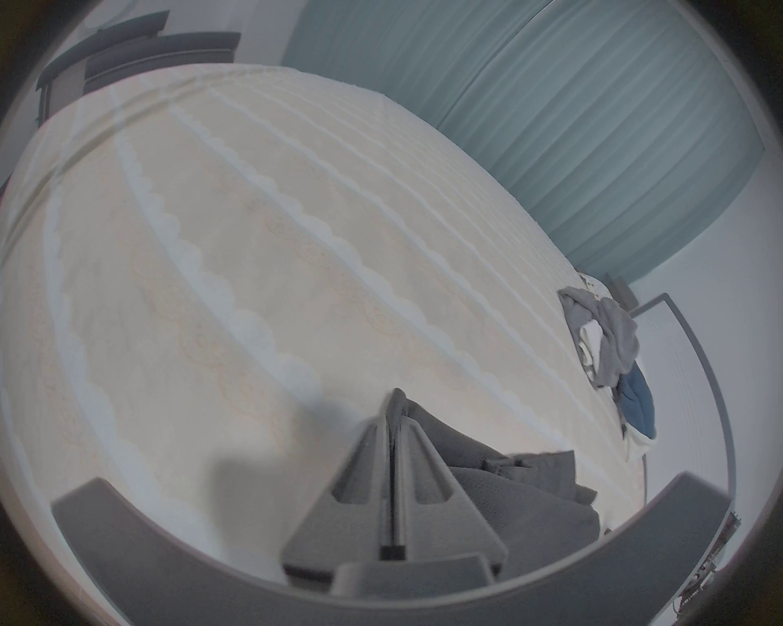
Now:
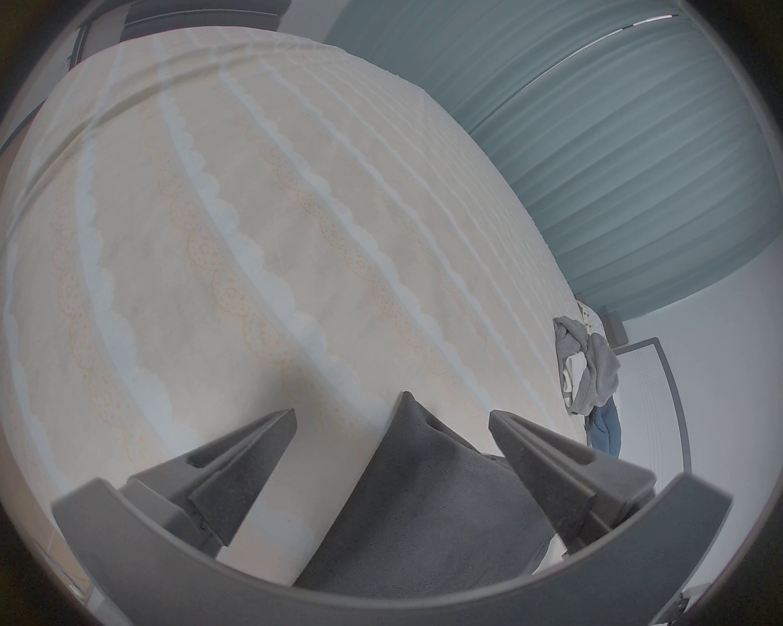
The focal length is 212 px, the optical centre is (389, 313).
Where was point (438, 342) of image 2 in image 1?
[421, 326]
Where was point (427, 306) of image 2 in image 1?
[402, 287]
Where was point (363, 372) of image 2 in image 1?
[323, 370]
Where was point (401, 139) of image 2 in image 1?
[358, 136]
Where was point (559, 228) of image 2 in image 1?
[546, 203]
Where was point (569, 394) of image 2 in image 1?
[590, 367]
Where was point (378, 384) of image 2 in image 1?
[345, 382]
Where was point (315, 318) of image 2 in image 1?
[259, 314]
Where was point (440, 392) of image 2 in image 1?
[432, 384]
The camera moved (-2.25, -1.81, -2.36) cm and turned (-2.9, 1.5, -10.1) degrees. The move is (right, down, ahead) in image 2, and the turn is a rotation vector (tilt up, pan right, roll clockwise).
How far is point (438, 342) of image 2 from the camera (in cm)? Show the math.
Same point in image 1: (421, 326)
Lens distortion: small
Without the rotation = (421, 326) rotated by (2.9, -1.5, 10.1) degrees = (413, 320)
Parallax in x = 413 - 438 = -25 px
Pixels from centre = 413 - 389 = 24 px
Depth = (focal length × move right - pixels from centre × move ahead) / parallax = (212 × (-2.25) - 24 × (-2.36)) / (-25) = (-477 - (-56.64)) / (-25) = -420.36 / (-25) = 16.8 cm
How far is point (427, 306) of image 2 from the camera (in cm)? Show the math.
Same point in image 1: (402, 287)
Lens distortion: small
Without the rotation = (402, 287) rotated by (2.9, -1.5, 10.1) degrees = (402, 278)
Parallax in y = 278 - 306 = -28 px
Pixels from centre = 278 - 313 = -35 px
Depth = (focal length × move down - pixels from centre × move ahead) / parallax = (212 × (-1.81) - (-35) × (-2.36)) / (-28) = (-383.72 - 82.6) / (-28) = -466.32 / (-28) = 16.7 cm
